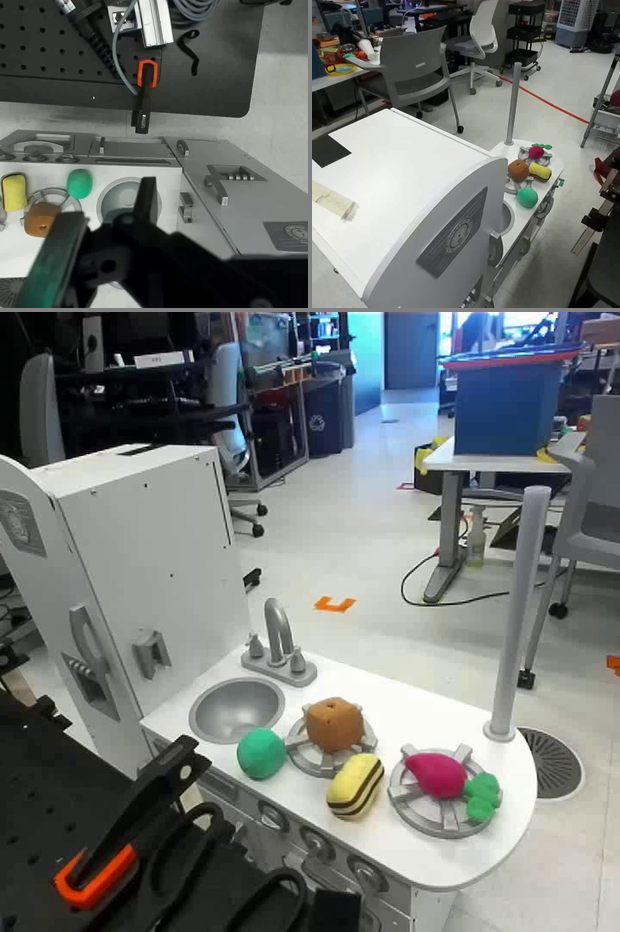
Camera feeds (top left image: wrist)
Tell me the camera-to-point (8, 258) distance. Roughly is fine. Close to 81 cm.
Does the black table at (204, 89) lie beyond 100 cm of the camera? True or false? False
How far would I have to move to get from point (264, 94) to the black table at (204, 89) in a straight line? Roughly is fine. I'd say 83 cm.
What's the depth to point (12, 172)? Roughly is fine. Depth: 75 cm.
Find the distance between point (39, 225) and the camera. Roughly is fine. 70 cm from the camera.
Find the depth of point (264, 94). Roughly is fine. Somewhere near 125 cm.
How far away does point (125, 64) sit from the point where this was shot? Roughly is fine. Close to 50 cm.
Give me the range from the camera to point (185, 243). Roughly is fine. Point (185, 243) sits about 9 cm away.
